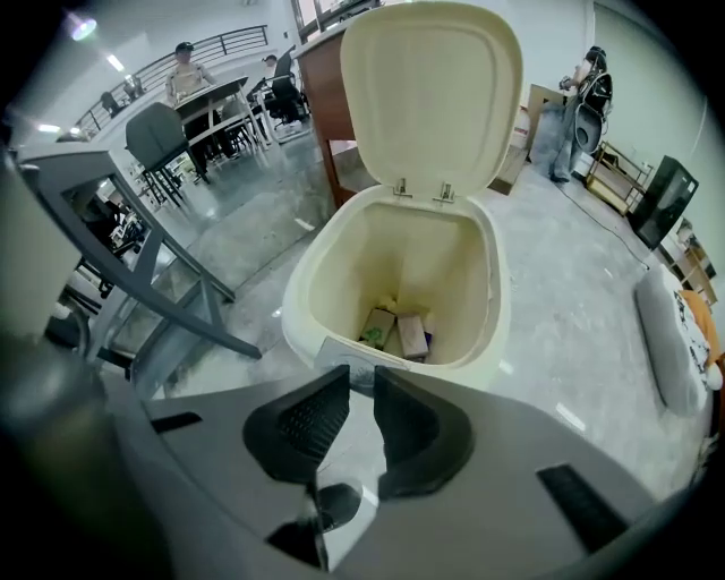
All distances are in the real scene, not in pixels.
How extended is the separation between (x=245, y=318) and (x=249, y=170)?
97.2 centimetres

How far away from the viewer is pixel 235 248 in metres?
0.630

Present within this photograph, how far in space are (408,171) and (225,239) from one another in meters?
0.722

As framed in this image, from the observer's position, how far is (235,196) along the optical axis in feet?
2.110

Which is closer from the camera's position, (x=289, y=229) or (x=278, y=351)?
(x=278, y=351)

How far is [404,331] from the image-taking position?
46.2 cm

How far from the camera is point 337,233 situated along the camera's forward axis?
214mm

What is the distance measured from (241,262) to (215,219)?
0.220m

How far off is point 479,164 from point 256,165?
1.337 metres

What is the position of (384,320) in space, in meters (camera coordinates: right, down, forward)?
(0.064, 0.097, 0.500)

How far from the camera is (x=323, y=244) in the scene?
0.660ft

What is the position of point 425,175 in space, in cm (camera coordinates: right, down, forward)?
(8.5, -15.3, 20.2)

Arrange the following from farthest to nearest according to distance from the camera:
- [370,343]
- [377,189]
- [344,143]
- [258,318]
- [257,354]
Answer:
[344,143] → [258,318] → [257,354] → [370,343] → [377,189]

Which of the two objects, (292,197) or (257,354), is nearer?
(257,354)

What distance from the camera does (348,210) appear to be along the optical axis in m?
0.230

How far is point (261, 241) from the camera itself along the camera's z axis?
707mm

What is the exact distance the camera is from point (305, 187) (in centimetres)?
69.9
